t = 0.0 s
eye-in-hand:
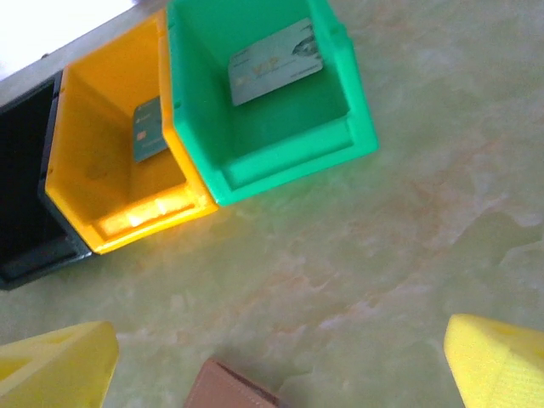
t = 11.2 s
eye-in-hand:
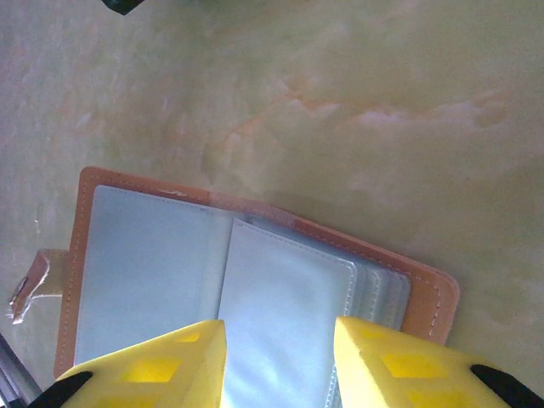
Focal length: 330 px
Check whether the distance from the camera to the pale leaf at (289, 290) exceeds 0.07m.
yes
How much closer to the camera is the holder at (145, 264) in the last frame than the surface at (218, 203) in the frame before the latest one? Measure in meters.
0.100m
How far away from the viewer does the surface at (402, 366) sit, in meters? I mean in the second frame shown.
around 0.071m
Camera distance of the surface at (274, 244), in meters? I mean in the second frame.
around 0.114m
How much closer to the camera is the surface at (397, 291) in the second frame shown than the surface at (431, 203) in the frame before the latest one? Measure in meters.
0.119m
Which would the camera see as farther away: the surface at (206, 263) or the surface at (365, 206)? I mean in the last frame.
the surface at (206, 263)
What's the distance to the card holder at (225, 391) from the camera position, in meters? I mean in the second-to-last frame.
around 0.221m
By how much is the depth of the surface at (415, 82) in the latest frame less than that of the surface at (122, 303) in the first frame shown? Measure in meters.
0.187m
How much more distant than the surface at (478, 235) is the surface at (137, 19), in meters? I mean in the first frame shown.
around 0.254m
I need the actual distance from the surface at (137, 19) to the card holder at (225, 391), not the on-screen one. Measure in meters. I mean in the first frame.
around 0.474m
